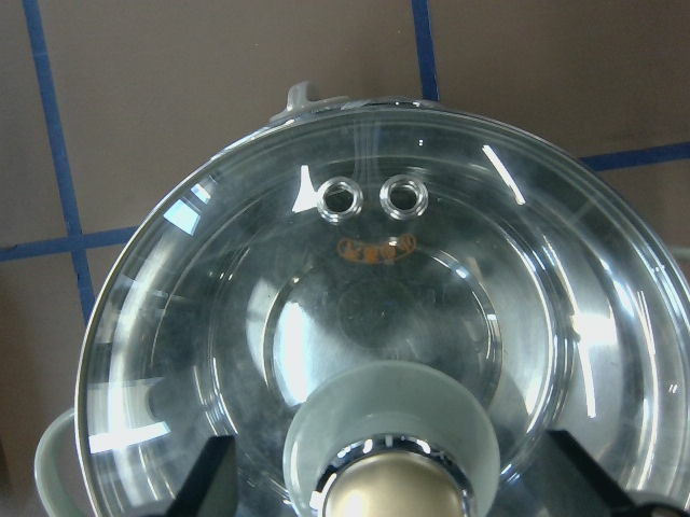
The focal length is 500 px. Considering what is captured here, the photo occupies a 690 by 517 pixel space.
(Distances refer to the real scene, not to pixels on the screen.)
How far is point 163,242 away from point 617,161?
0.271 m

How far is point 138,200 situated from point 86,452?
0.596 feet

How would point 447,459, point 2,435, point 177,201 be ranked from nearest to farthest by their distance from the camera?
1. point 447,459
2. point 177,201
3. point 2,435

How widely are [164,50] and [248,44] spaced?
5.4 centimetres

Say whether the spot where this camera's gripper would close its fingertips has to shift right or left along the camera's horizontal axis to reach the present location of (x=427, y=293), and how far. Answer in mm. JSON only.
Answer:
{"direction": "right", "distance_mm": 28}

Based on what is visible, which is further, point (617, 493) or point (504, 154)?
point (504, 154)

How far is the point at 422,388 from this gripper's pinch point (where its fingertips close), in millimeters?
21

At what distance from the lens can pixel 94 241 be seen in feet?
1.084

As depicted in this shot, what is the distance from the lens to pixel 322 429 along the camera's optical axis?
0.547 feet

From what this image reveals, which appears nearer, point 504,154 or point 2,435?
point 504,154

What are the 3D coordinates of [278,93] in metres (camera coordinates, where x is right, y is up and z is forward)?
(-0.046, 0.102, 0.315)

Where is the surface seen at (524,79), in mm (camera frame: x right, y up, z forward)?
(107, 109, 307)

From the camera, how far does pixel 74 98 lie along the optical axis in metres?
0.320

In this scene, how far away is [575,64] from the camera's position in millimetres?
305

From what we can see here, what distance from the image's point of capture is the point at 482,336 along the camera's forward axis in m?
0.258

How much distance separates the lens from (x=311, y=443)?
16.8 cm

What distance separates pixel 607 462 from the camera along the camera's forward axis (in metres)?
0.212

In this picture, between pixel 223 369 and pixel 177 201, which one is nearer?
pixel 177 201

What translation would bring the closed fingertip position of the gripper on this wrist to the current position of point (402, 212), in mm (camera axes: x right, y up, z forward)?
(12, 79, 65)

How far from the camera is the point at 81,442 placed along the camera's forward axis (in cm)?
18.6

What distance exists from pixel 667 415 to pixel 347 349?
0.140m

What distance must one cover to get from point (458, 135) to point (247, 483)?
19.4 centimetres

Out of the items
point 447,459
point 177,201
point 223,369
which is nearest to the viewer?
point 447,459

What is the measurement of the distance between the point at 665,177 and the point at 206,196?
280 millimetres

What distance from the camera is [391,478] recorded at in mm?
146

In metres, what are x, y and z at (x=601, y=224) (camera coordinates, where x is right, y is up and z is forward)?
(0.094, 0.012, 0.187)

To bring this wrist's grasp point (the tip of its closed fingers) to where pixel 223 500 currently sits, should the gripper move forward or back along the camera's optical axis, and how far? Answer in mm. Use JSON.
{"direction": "back", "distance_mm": 31}
